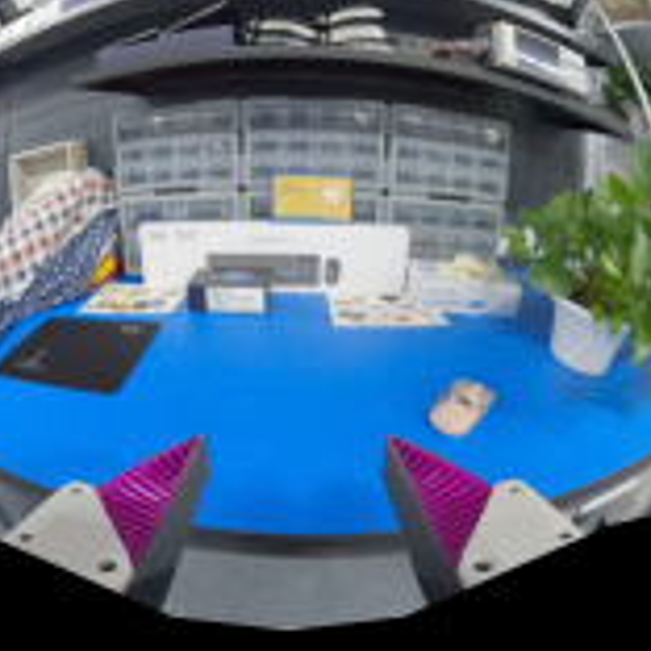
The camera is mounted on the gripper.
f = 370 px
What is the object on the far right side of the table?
A leafy green potted plant
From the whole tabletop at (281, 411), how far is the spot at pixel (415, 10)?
87.0cm
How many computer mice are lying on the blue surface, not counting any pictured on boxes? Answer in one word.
One
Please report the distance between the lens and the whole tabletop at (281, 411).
41.5cm
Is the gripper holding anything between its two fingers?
No, it's empty
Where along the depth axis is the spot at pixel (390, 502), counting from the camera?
30.2cm
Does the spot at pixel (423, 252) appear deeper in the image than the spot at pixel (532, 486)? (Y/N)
Y
